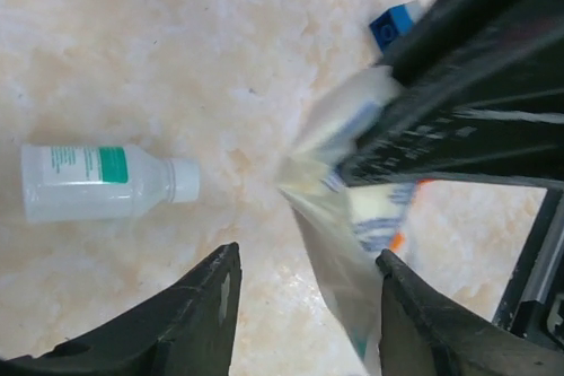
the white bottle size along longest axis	10 centimeters.
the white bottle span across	4 centimeters.
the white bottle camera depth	27 centimeters.
